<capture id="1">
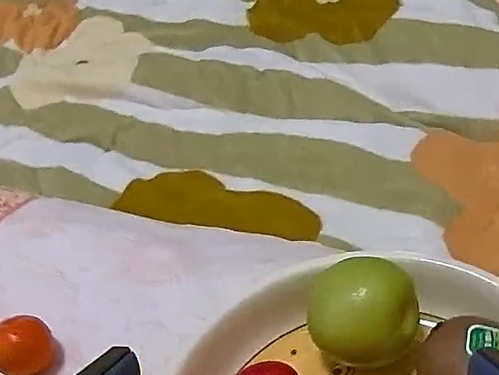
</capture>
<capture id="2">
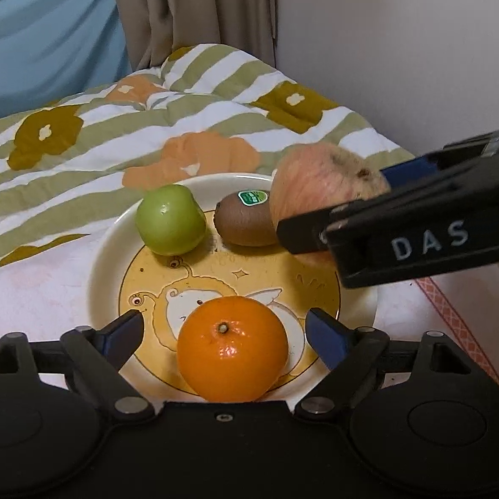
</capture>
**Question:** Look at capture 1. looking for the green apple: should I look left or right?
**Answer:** right

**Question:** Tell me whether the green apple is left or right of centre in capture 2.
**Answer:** left

